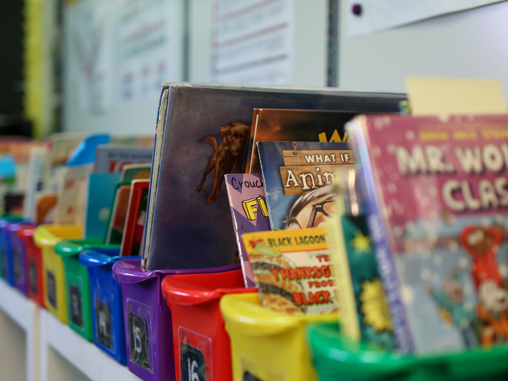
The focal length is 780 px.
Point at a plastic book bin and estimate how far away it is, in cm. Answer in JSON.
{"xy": [105, 301], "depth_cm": 98.6}
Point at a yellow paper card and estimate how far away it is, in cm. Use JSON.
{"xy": [454, 96], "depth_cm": 70.2}
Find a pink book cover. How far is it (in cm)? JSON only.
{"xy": [464, 227], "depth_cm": 64.8}
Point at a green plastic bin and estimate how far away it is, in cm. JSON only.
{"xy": [78, 283], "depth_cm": 106.4}
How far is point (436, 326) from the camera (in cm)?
62.2
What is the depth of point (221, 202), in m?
0.917
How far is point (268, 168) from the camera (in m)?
0.861
